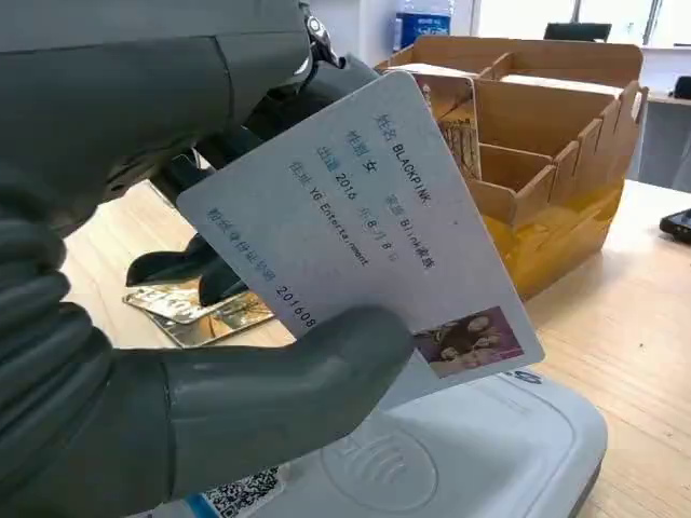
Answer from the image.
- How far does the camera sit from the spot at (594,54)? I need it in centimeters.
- Somewhere near 32.2 cm.
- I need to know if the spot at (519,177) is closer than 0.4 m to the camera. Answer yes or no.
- Yes.
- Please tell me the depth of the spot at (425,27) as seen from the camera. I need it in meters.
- That's 0.536 m.
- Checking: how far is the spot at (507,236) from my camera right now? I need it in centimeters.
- Estimated at 24.5 cm.
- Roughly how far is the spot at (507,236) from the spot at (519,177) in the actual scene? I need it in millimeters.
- I get 45 mm.
